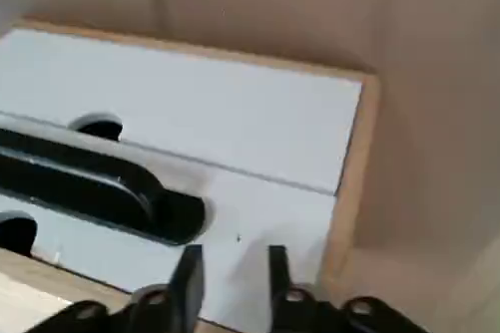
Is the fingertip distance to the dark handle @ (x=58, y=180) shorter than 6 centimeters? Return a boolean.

false

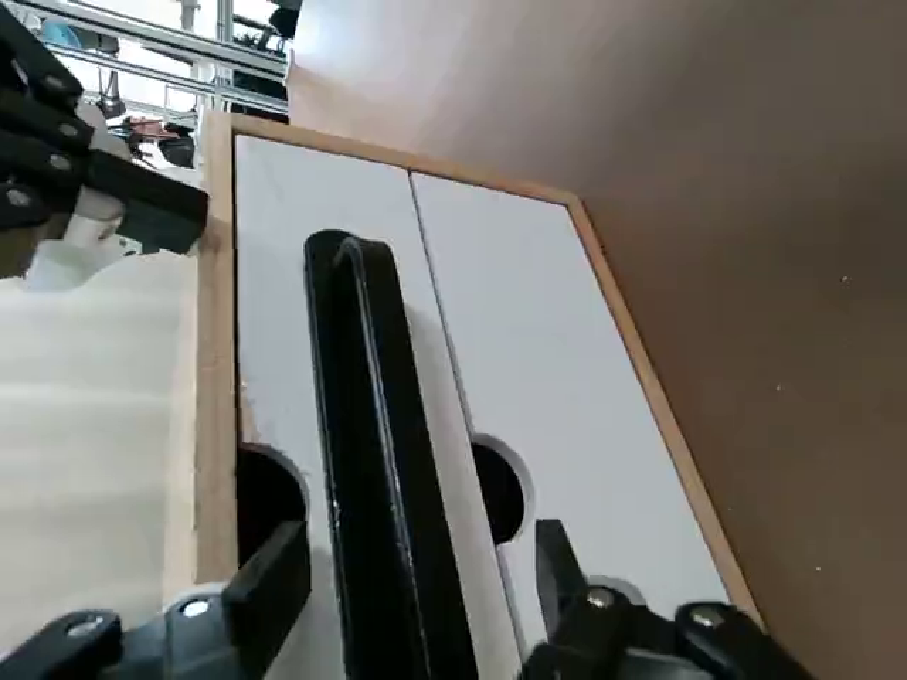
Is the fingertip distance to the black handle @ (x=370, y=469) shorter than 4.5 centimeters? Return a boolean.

true

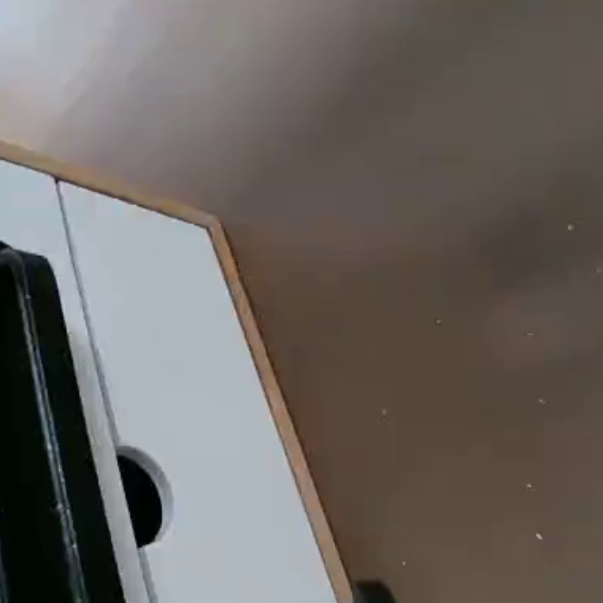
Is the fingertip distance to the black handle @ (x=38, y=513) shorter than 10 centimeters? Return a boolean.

true

